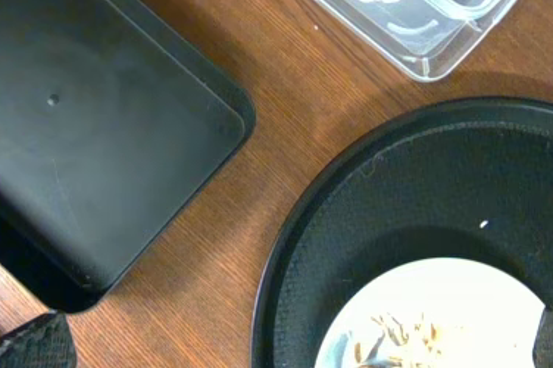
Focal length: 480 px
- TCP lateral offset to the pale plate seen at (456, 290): Right: 10.7 cm.
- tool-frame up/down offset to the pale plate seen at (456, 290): Down: 16.1 cm.
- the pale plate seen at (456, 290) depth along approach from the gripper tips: 20.0 cm.
